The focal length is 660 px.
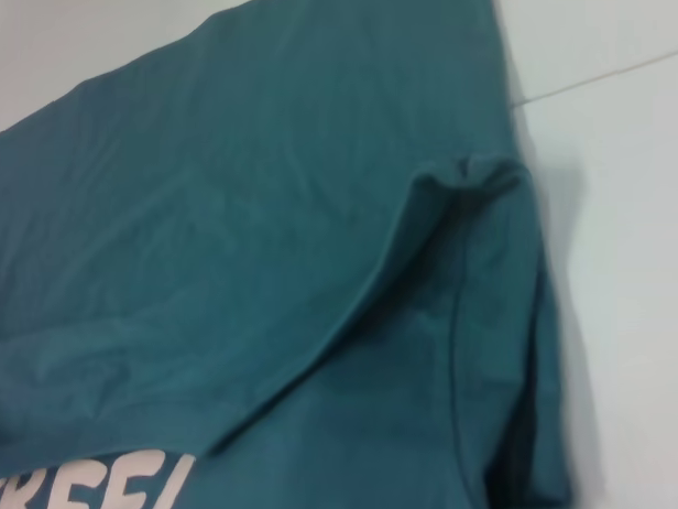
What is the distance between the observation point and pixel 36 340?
17.22 inches

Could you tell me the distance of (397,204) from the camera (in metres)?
0.347

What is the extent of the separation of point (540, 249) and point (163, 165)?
29.0cm

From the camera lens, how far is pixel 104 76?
606mm

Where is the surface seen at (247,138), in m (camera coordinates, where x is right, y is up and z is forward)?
(-0.061, 0.078, 0.447)

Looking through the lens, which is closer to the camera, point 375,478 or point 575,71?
point 375,478

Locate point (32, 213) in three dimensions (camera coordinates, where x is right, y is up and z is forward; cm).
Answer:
(-24.3, 3.3, 53.5)

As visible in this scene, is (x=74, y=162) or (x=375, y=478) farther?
(x=74, y=162)

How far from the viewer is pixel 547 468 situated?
24.4 centimetres

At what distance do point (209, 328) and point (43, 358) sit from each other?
0.431ft

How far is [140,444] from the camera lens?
13.53 inches

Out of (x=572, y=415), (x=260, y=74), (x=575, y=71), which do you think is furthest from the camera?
(x=260, y=74)

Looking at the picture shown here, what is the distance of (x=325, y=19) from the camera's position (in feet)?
1.562

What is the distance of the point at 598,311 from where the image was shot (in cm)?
27.1

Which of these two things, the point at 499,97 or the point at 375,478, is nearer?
the point at 375,478

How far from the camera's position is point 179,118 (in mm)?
502

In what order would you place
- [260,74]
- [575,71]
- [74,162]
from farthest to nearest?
[74,162] > [260,74] > [575,71]

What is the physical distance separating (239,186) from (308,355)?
14.9 centimetres

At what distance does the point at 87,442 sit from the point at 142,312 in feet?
0.260

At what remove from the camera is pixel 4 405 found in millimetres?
416

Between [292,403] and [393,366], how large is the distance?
53mm

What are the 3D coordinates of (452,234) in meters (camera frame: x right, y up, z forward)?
(0.053, 0.010, 0.312)

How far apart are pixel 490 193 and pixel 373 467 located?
129mm
